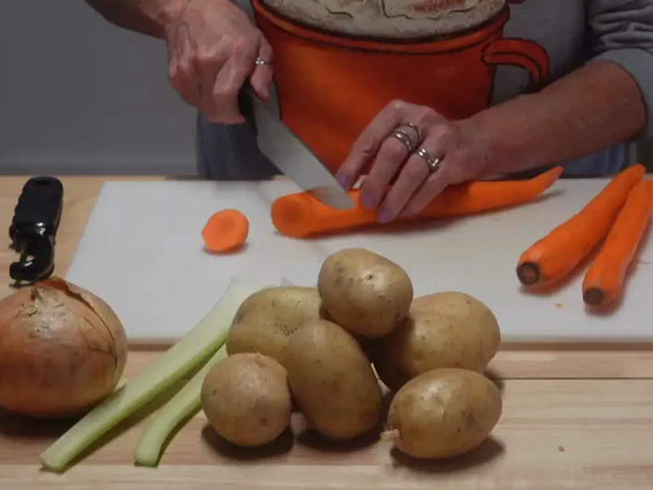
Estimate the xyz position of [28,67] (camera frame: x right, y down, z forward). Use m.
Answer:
(-0.63, -0.37, 2.12)

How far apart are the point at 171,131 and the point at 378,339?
59.8 inches

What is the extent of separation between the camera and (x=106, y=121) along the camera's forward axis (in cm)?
218

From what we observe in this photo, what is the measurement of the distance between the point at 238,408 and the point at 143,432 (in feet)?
0.33

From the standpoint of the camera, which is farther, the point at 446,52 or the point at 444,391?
the point at 446,52

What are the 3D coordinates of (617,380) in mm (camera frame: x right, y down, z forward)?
(238, 111, 812)

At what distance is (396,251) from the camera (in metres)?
1.07

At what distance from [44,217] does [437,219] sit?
43cm

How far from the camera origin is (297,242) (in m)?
1.10

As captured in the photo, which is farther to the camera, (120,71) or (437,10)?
(120,71)

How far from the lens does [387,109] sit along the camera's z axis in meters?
1.17

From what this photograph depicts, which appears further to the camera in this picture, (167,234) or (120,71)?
(120,71)

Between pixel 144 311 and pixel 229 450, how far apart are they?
0.26m

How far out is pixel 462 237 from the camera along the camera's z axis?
110cm

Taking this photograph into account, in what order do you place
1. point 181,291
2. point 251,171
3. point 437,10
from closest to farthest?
point 181,291 → point 437,10 → point 251,171

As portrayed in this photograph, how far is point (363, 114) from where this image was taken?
1.34 meters

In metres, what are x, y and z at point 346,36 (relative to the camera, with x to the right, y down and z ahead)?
(0.03, -0.26, 1.26)

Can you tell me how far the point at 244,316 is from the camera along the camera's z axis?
2.52ft

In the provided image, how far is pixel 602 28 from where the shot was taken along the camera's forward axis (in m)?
1.30

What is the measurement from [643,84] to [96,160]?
1.33 metres

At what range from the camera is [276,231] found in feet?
3.67

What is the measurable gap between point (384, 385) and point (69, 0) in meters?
1.53

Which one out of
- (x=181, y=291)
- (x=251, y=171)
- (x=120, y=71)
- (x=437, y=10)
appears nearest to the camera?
(x=181, y=291)
